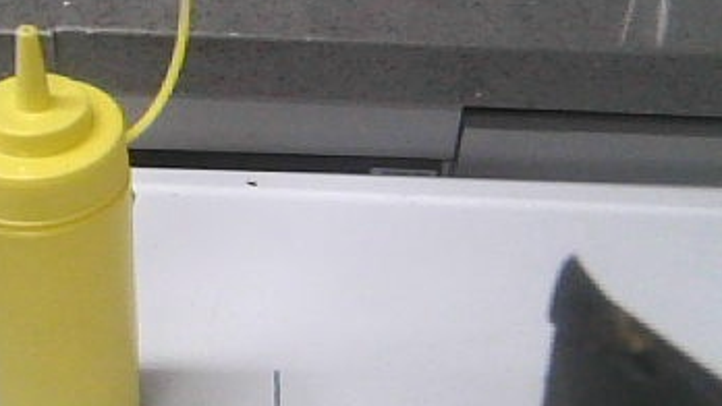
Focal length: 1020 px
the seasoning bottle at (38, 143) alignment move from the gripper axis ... Left by 6.3 cm; down by 5.9 cm
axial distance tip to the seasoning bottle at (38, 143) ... 20.8 cm
